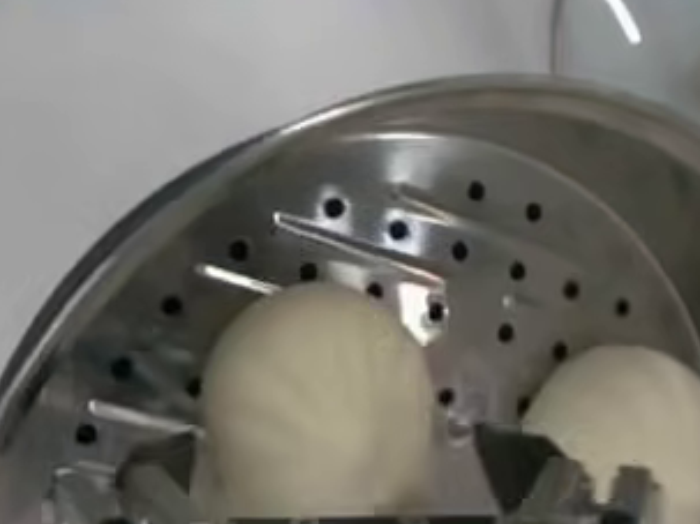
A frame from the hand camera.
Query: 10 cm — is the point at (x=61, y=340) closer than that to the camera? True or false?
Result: False.
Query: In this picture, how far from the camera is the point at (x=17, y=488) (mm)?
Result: 221 mm.
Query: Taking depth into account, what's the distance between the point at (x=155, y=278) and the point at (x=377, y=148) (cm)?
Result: 8.6 cm.
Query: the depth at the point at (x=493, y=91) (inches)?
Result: 7.9 in.
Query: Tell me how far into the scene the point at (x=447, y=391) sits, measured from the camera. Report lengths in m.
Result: 0.277 m.
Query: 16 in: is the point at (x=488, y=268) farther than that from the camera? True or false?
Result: False.
